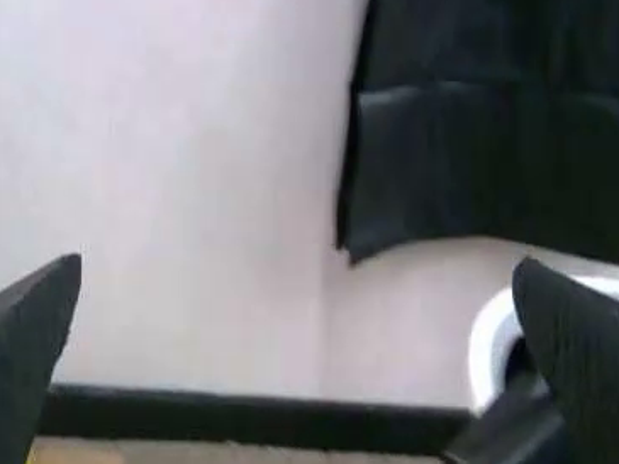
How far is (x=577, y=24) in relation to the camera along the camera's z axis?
481 millimetres

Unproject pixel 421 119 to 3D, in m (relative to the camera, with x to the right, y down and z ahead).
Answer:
(0.092, -0.069, 0.473)

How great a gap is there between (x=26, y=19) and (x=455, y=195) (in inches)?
15.46

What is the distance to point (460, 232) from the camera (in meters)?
0.532

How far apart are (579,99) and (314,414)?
13.47 inches

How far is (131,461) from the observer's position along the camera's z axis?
55.8 centimetres

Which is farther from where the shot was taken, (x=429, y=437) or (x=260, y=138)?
(x=429, y=437)

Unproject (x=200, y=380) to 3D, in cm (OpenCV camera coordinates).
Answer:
(-11.7, 12.1, 57.6)

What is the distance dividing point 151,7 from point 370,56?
0.188m

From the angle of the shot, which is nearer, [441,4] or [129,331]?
[441,4]

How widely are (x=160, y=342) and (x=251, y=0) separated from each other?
271 mm

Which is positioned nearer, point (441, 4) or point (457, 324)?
point (441, 4)

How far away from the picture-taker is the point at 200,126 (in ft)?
1.638

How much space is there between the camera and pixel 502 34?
47.1cm

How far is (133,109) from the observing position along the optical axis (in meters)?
0.486

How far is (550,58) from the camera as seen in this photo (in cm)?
48.7

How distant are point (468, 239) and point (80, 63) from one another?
39.1 cm

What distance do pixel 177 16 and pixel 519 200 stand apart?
333 millimetres

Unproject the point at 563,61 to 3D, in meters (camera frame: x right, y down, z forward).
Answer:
(0.212, -0.106, 0.490)

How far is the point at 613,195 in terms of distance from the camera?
1.759ft

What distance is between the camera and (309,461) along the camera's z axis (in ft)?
1.983
